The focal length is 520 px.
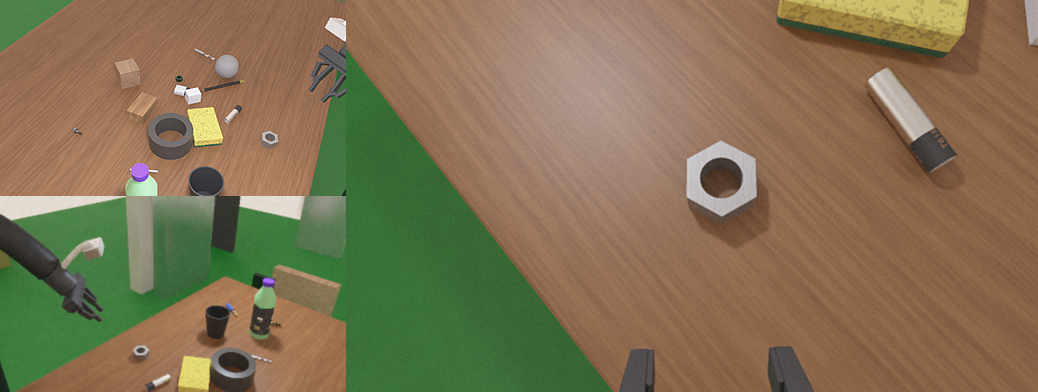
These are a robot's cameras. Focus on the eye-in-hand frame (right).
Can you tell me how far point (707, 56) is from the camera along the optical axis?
33.6cm

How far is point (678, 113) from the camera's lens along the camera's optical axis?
32.5cm

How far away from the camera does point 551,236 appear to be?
1.004ft

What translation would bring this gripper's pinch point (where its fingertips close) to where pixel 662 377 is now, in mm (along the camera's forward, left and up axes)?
(125, 22, -48)

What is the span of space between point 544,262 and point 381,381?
1.061 metres

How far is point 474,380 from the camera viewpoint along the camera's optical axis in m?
1.109

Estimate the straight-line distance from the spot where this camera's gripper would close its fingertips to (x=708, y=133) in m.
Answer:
0.186

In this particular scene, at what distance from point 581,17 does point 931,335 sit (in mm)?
288

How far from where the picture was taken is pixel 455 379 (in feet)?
3.647

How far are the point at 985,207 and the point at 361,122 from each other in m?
1.412

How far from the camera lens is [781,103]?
32.5 centimetres

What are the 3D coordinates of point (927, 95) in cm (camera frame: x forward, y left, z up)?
(32.3, -14.6, 6.2)

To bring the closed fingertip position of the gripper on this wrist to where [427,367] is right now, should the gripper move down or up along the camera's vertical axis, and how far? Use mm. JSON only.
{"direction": "down", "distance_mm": 318}

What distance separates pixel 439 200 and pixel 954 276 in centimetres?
119.4

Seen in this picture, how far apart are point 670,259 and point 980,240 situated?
0.177 m

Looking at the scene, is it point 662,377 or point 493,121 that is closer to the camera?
point 662,377

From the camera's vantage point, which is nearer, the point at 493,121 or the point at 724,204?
the point at 724,204

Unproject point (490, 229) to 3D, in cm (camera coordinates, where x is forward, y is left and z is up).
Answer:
(30.9, 11.9, -2.0)

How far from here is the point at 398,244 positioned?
1.200 metres

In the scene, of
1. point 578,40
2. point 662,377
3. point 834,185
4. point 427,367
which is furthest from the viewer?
point 427,367

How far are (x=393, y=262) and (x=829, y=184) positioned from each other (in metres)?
1.174

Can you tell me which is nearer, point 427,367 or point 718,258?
point 718,258

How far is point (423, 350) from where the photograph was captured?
113.1 centimetres

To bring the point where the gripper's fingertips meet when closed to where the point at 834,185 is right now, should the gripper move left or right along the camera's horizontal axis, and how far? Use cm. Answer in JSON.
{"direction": "right", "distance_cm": 7.8}

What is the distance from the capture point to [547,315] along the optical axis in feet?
3.749

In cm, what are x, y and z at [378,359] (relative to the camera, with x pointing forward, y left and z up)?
(112.9, 68.0, -35.4)

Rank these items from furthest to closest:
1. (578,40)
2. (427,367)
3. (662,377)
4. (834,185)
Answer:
(427,367)
(578,40)
(834,185)
(662,377)
